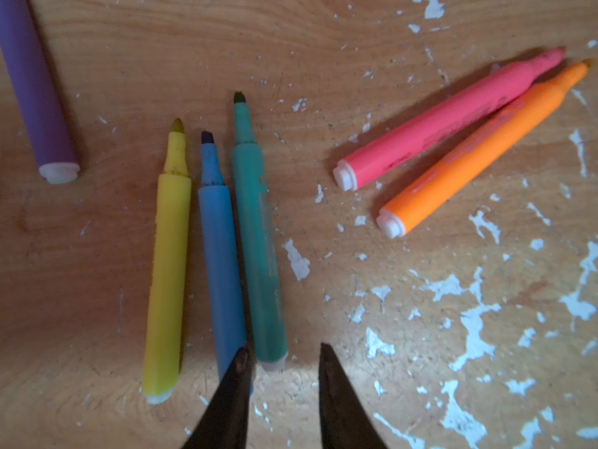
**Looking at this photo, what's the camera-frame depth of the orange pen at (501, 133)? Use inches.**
4.6

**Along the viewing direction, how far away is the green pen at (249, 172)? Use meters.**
0.116

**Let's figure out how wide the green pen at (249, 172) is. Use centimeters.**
1.5

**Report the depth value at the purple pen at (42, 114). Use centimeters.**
12.0

